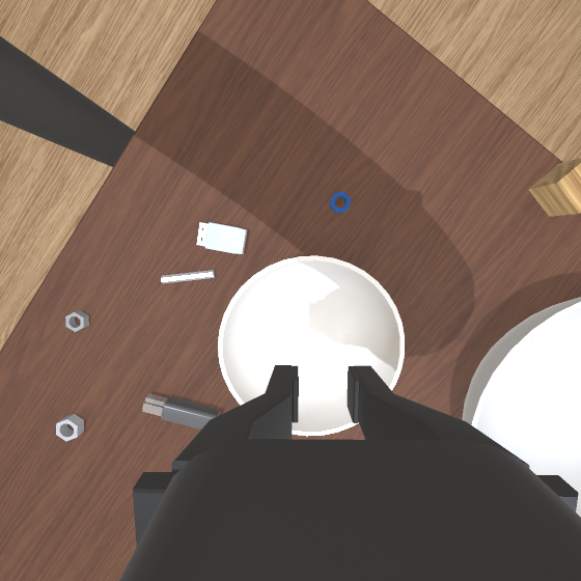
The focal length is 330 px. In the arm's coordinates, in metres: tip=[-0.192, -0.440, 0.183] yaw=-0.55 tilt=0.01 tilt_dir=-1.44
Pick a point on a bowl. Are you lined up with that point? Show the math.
Bowl: at (310, 335)
Spot straight below the gripper: (308, 322)
Offset right in the picture ~ 0.001 m
Offset up in the picture ~ -0.010 m
Picture right, in the arm's axes = (cos(yaw), sin(yaw)) = (cos(-0.55), sin(-0.55)) = (0.853, -0.523)
Picture up, in the arm's axes = (-sin(yaw), cos(yaw)) = (0.523, 0.853)
Move = offset right * picture right + offset up * picture up = 0.001 * (0.853, -0.523) + (-0.010) * (0.523, 0.853) = (-0.004, -0.009) m
Target = tip + move = (-0.192, -0.440) + (-0.004, -0.009) = (-0.196, -0.449) m
Distance to move = sqrt((-0.004)**2 + (-0.009)**2) = 0.010 m
Lined up (within 0.02 m)? 0.010 < 0.02, so yes
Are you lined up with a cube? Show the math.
Cube: at (560, 189)
Spot straight below the gripper: (308, 322)
Offset right in the picture ~ 0.156 m
Offset up in the picture ~ 0.092 m
Picture right, in the arm's axes = (cos(yaw), sin(yaw)) = (cos(-0.55), sin(-0.55)) = (0.853, -0.523)
Picture up, in the arm's axes = (-sin(yaw), cos(yaw)) = (0.523, 0.853)
Move = offset right * picture right + offset up * picture up = 0.156 * (0.853, -0.523) + 0.092 * (0.523, 0.853) = (0.181, -0.003) m
Target = tip + move = (-0.192, -0.440) + (0.181, -0.003) = (-0.011, -0.443) m
Distance to move = sqrt(0.181**2 + (-0.003)**2) = 0.181 m
Lined up (within 0.02 m)? 0.181 >= 0.02, so no
